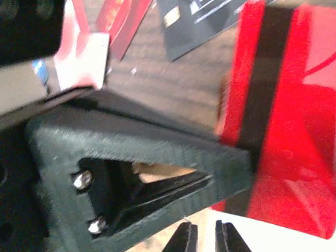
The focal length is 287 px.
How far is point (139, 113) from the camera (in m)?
0.12
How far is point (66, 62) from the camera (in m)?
0.28
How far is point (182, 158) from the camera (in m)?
0.11
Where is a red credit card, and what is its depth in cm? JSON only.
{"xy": [313, 107], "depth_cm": 10.0}
